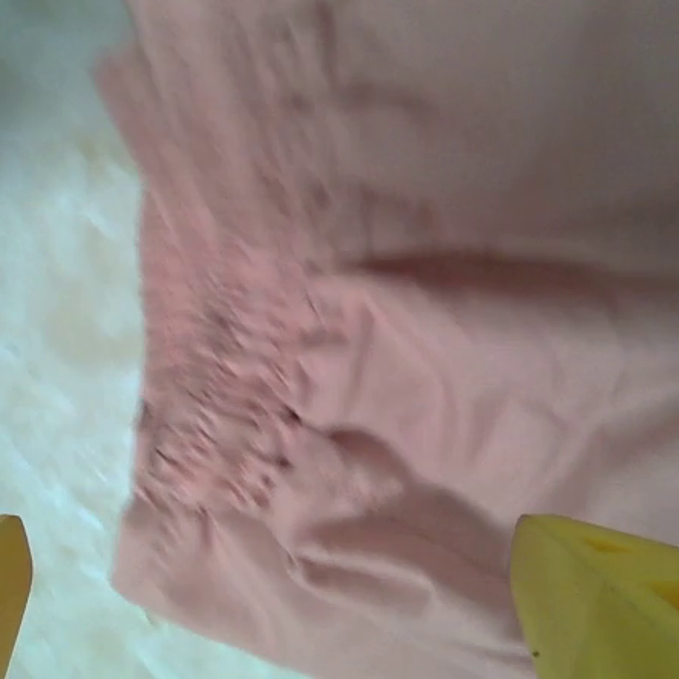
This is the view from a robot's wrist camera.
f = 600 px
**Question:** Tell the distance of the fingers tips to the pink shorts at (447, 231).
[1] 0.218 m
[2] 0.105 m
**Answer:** 2

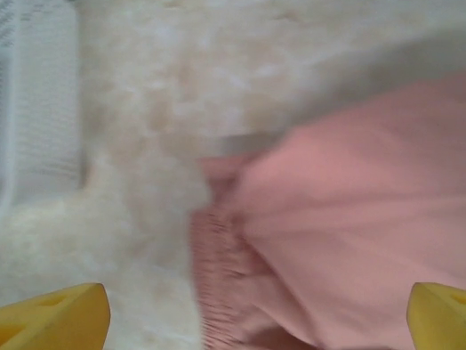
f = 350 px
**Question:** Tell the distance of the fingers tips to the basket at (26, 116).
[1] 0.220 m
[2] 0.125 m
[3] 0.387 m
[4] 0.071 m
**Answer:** 3

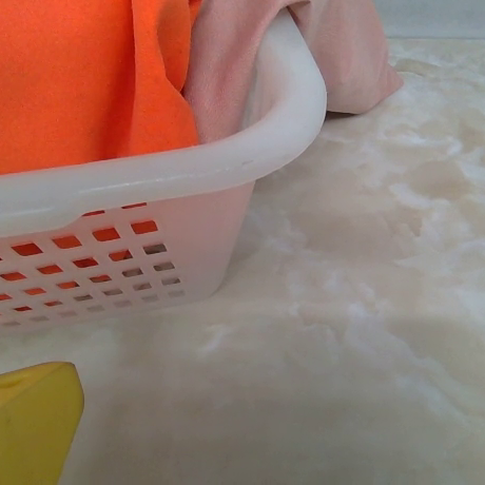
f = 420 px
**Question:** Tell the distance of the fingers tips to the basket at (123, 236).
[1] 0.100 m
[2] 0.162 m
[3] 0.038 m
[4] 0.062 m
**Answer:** 4

